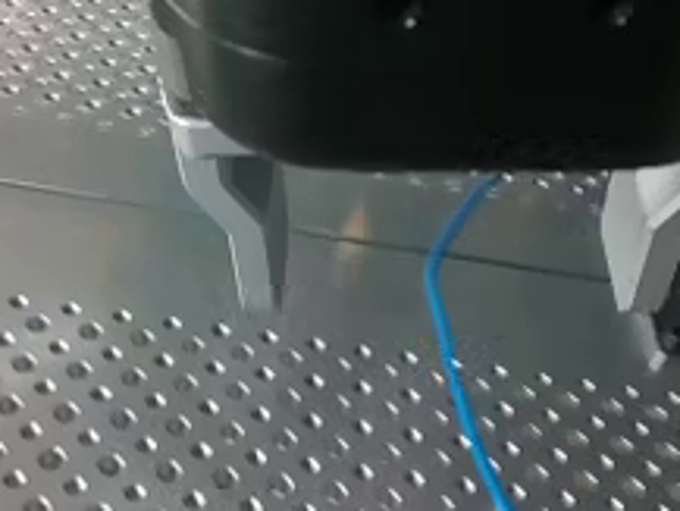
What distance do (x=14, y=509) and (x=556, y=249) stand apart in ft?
0.923

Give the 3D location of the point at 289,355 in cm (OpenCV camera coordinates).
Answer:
(-2.1, 4.2, 39.6)

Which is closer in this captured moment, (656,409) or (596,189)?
(656,409)

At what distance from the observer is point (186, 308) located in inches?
15.83

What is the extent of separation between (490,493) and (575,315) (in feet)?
0.381

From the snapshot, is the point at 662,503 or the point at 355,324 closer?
the point at 662,503

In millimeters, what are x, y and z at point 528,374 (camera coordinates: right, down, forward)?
(82, 52, 411)

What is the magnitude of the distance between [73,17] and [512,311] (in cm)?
30.1

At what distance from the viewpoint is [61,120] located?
1.562ft

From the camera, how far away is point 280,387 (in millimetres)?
381

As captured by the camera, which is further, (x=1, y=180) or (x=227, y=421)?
(x=1, y=180)

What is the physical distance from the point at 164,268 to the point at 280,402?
0.085 m

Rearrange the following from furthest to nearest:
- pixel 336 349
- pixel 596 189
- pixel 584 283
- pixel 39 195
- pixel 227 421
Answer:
pixel 596 189, pixel 584 283, pixel 39 195, pixel 336 349, pixel 227 421

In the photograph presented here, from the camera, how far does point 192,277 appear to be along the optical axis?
41.6 centimetres

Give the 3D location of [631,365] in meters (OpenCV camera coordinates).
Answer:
(0.132, 0.050, 0.427)

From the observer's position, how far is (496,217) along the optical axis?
0.488 metres

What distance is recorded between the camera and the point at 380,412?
1.254ft

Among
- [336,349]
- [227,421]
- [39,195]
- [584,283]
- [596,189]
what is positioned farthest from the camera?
[596,189]

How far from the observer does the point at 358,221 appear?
46.4 cm

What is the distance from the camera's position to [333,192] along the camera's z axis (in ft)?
1.563

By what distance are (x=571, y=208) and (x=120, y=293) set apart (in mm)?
244

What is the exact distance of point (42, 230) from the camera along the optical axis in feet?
1.373

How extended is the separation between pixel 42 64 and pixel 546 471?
0.329 meters
